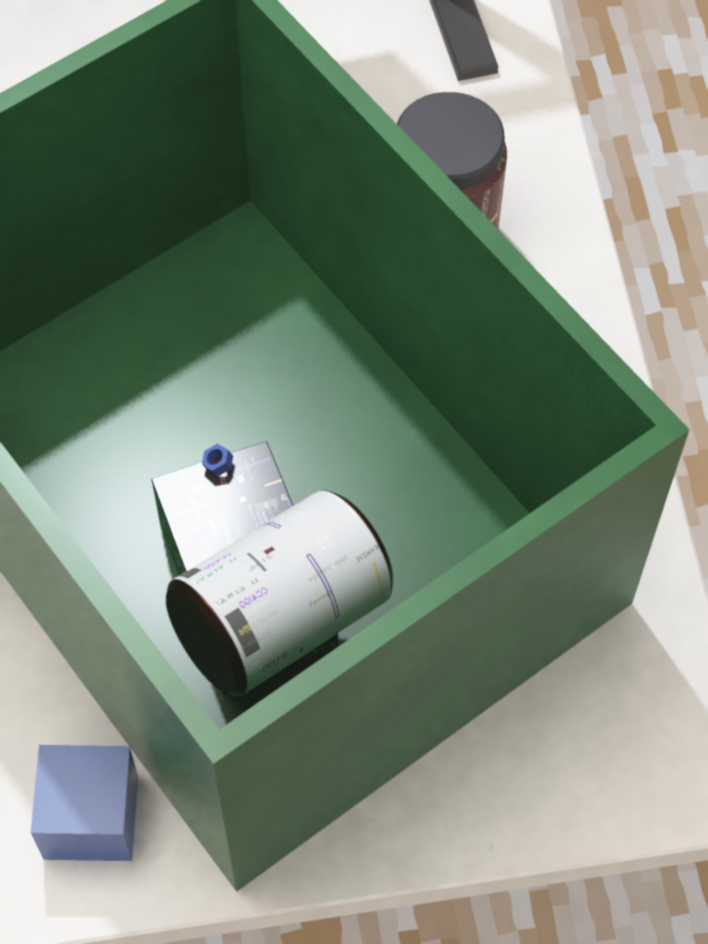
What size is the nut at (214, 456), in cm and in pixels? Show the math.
True size ≈ 1.9 cm
Edge pixels: (206, 448), (228, 470)
Apparent size = √((228 - 206)² + (470 - 448)²) = 31 px
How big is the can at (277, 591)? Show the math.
True size ≈ 12.7 cm
Edge pixels: (185, 651), (374, 529)
Apparent size = √((374 - 185)² + (651 - 529)²) = 225 px
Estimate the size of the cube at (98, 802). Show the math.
True size ≈ 6.1 cm
Edge pixels: (33, 801), (135, 803)
Apparent size = √((135 - 33)² + (803 - 801)²) = 102 px
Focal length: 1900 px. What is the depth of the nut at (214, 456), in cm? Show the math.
Depth = focal length × true size / apparent size = 1900 × 1.9 / 31 = 116.5 cm
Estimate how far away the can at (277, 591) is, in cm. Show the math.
Depth = focal length × true size / apparent size = 1900 × 12.7 / 225 = 107.2 cm
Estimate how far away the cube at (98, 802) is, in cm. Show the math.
Depth = focal length × true size / apparent size = 1900 × 6.1 / 102 = 113.6 cm
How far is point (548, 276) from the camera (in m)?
1.289
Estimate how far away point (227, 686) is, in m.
1.042
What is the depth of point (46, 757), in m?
1.072
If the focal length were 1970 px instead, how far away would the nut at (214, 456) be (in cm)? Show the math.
Depth = focal length × true size / apparent size = 1970 × 1.9 / 31 = 120.7 cm
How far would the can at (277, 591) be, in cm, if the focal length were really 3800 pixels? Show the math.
Depth = focal length × true size / apparent size = 3800 × 12.7 / 225 = 214.5 cm
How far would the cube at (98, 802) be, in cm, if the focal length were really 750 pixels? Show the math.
Depth = focal length × true size / apparent size = 750 × 6.1 / 102 = 44.9 cm
